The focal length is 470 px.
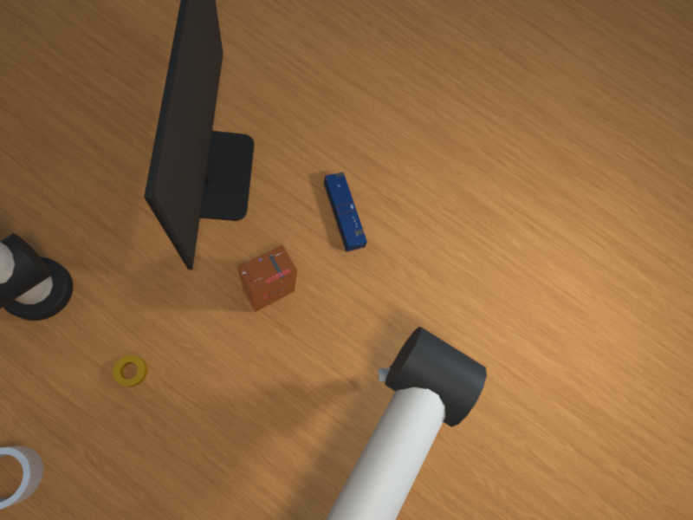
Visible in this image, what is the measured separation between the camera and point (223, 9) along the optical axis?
3.979 ft

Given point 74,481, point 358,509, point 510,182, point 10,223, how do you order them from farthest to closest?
point 510,182
point 10,223
point 74,481
point 358,509

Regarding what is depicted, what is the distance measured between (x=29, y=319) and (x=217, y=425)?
0.415m

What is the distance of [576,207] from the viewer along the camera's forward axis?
46.24 inches

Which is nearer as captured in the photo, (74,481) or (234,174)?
(74,481)

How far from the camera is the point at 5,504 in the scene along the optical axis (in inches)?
30.47

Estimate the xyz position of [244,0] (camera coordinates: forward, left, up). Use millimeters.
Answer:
(1231, 269, 684)

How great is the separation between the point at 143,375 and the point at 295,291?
13.30 inches

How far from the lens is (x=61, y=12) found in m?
1.140

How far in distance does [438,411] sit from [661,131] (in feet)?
3.781

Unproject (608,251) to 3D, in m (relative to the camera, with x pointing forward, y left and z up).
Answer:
(1.147, -0.644, 0.020)

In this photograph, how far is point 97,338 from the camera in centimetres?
92.0

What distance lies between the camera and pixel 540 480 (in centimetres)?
95.4

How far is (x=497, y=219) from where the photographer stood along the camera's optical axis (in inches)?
44.54

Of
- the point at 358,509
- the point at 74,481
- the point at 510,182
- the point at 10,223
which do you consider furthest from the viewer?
the point at 510,182

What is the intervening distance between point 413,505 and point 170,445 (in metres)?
0.481

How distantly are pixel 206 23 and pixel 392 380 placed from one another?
70.9cm

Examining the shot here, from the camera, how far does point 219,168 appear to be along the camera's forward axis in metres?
1.059

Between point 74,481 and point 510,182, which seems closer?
point 74,481

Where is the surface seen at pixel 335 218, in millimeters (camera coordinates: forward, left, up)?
(1065, 25, 94)

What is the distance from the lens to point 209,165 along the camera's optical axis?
1037 mm

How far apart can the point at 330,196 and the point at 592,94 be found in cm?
82.3
